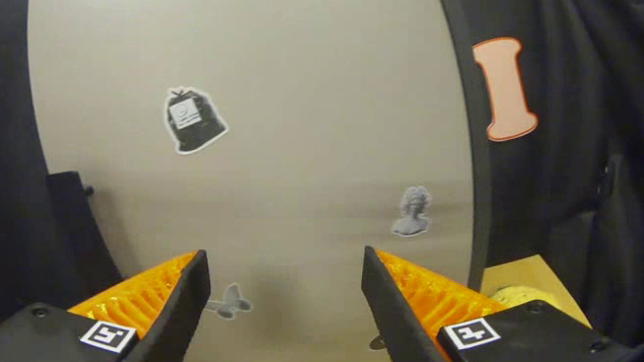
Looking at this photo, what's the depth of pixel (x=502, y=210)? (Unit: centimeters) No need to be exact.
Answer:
About 84 centimeters from the camera.
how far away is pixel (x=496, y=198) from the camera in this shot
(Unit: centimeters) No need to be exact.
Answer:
Roughly 83 centimeters from the viewpoint.
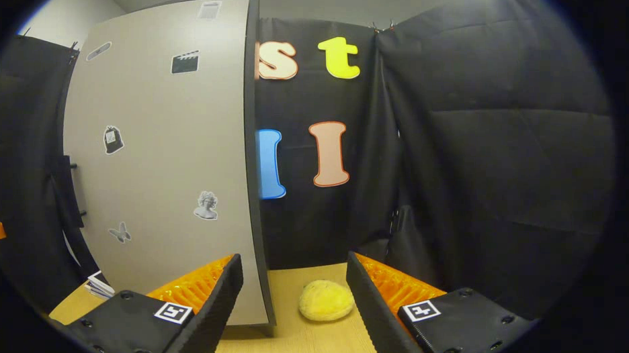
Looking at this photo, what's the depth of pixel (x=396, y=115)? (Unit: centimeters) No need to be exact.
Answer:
About 98 centimeters from the camera.
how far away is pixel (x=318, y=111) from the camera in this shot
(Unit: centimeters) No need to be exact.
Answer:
Roughly 97 centimeters from the viewpoint.
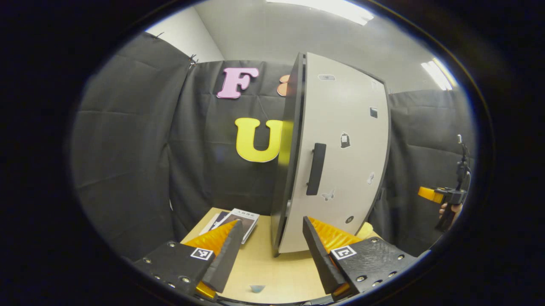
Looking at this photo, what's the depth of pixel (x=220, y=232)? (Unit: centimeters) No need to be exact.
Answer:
About 11 centimeters from the camera.
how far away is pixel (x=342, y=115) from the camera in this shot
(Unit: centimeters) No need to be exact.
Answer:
Roughly 32 centimeters from the viewpoint.
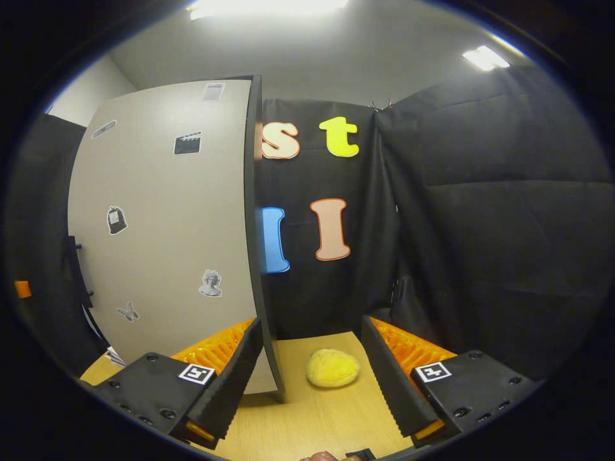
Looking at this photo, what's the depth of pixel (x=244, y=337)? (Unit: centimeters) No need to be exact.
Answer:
About 11 centimeters from the camera.
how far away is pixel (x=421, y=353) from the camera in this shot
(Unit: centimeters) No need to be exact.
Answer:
Roughly 8 centimeters from the viewpoint.
